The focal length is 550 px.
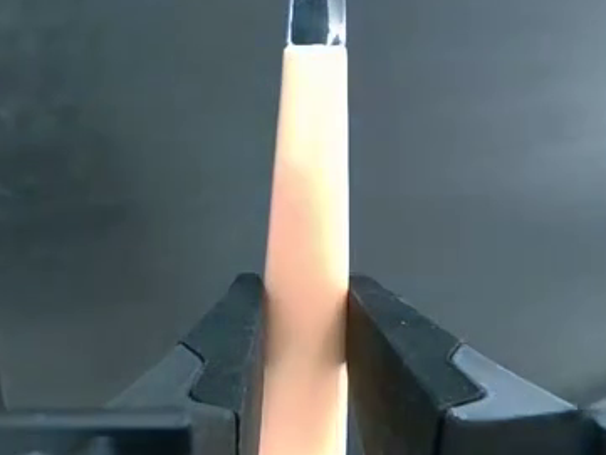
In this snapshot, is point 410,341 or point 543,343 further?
point 543,343

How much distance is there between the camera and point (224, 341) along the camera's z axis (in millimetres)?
75

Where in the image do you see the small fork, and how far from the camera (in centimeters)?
[309,219], 9.6 centimeters

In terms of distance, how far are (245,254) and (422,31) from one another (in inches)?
4.31

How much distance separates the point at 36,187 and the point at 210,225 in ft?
0.186

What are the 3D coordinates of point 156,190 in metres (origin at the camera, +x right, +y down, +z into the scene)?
(-0.048, -0.012, 0.173)

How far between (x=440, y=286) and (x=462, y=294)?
0.013m

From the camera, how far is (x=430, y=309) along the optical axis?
0.767ft

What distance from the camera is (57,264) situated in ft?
0.533

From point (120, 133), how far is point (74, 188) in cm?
2.2

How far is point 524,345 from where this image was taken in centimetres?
26.3

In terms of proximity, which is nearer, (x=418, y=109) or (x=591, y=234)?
(x=418, y=109)

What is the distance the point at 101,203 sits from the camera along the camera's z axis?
0.166 m

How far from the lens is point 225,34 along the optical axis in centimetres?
17.6

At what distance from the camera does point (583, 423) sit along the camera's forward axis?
0.039 meters

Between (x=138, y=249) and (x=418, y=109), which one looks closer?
(x=138, y=249)

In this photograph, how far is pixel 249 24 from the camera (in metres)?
0.179

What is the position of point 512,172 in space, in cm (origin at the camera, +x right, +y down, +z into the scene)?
(9.0, -2.4, 24.3)
